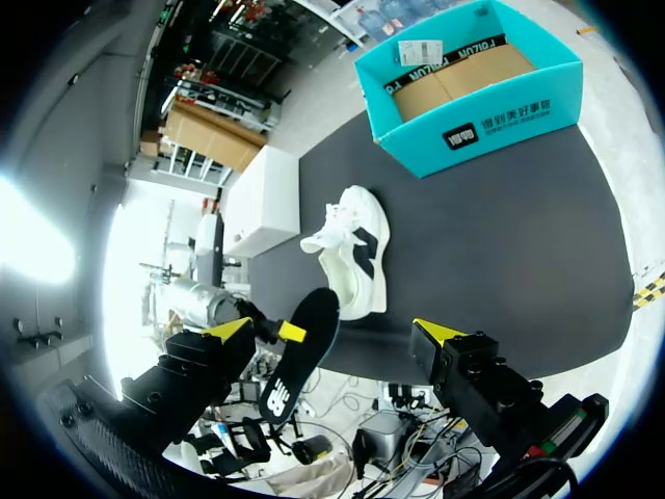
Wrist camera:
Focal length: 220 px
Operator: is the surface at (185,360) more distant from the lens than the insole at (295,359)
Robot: No
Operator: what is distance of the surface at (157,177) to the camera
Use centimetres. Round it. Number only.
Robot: 376
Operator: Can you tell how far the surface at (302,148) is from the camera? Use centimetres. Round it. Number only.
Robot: 237
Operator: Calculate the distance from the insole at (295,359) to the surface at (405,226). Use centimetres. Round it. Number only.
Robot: 32
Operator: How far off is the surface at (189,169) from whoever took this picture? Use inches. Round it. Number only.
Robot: 161
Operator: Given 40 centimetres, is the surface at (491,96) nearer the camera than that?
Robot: Yes
